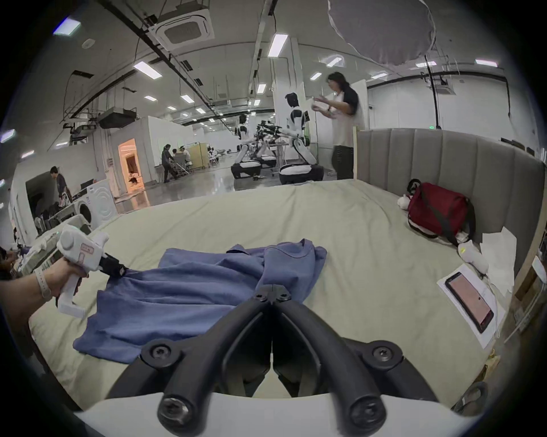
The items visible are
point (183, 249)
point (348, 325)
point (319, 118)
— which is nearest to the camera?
point (348, 325)

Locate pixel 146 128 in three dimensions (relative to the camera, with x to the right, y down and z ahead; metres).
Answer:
(-5.235, -3.720, 4.602)

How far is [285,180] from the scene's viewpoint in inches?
97.37

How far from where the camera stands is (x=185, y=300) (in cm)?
26.2

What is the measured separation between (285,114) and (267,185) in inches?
148.70

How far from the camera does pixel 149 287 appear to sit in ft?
0.907

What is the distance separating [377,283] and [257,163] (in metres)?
3.767

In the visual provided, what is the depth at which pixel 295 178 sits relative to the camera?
2.392m

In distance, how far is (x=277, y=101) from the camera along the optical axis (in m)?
4.787

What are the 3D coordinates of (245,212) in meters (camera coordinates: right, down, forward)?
(-0.118, -0.026, 0.660)

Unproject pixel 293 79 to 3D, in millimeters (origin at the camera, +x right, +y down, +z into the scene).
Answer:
(710, -5047, 4395)

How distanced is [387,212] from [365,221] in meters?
0.140

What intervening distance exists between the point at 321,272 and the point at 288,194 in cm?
56.5

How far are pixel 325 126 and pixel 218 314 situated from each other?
156.74 inches

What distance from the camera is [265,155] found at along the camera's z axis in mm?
5032

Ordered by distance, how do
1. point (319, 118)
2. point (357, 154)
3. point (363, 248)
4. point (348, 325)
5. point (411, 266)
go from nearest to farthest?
point (348, 325)
point (411, 266)
point (363, 248)
point (357, 154)
point (319, 118)

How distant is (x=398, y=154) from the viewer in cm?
59.4

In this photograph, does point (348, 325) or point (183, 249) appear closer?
point (348, 325)

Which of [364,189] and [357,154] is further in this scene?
[357,154]

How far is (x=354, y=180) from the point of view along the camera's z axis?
99.3 centimetres

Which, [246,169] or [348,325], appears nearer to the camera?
[348,325]

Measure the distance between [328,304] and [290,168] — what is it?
239.6 cm

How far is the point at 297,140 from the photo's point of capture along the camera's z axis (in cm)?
231.7
